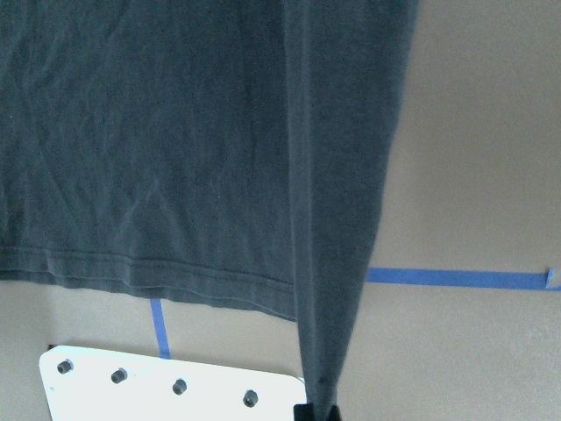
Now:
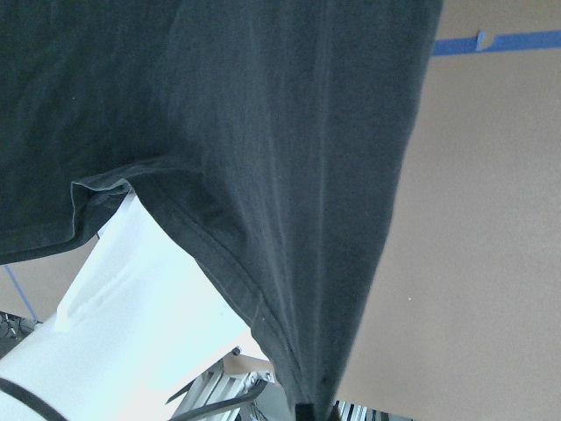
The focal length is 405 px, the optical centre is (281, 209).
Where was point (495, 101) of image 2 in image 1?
out of view
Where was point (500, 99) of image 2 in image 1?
out of view
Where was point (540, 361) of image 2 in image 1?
out of view
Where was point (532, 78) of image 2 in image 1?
out of view
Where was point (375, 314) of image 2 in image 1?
out of view
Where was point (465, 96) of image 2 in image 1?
[534, 335]
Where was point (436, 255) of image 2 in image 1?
out of view
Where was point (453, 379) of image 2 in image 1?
out of view
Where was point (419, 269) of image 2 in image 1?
out of view
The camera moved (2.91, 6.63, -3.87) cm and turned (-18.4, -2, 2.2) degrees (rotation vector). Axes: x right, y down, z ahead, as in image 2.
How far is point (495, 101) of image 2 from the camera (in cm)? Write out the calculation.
Match in image 1: out of view, so can't triangulate
Depth ~ 26.6 cm
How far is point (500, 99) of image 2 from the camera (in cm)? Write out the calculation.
Match in image 1: out of view, so can't triangulate
Depth ~ 26.4 cm
